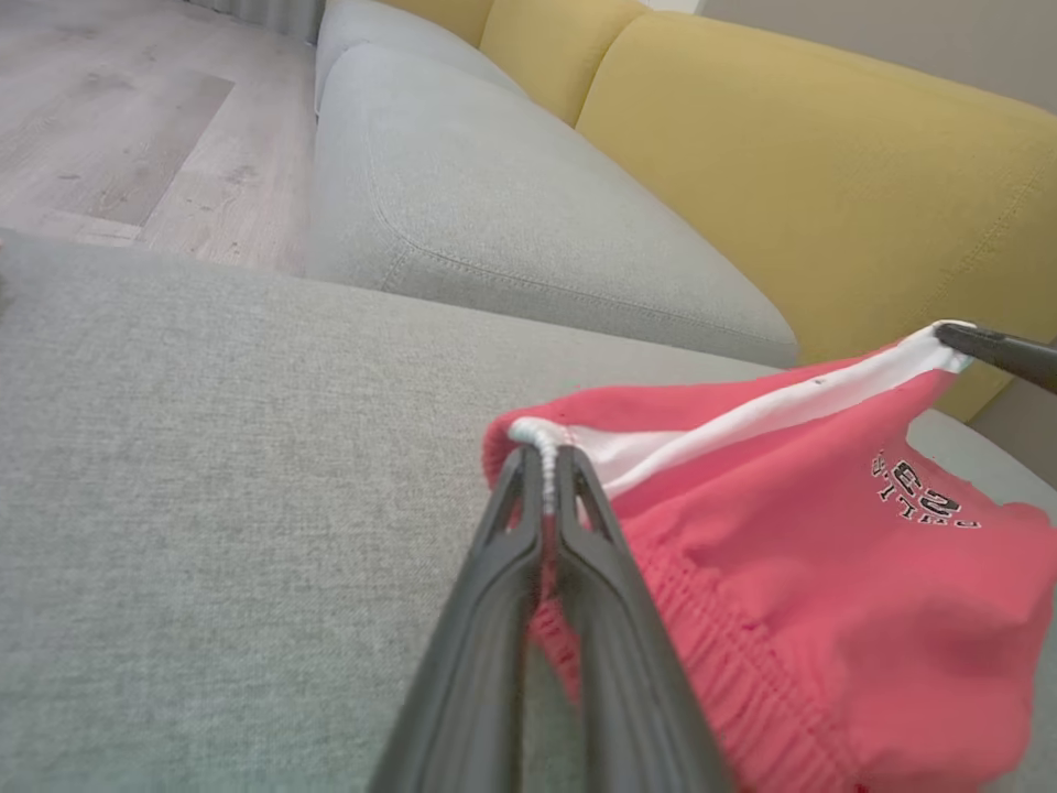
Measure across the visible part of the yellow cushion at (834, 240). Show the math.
Real size: about 42.2 cm
Opposite edges: (802, 350), (886, 64)
Size in the image = sqrt((886 - 802)^2 + (350 - 64)^2) = 298 px
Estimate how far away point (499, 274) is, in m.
0.476
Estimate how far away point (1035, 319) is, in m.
0.662
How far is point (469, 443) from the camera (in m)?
0.198
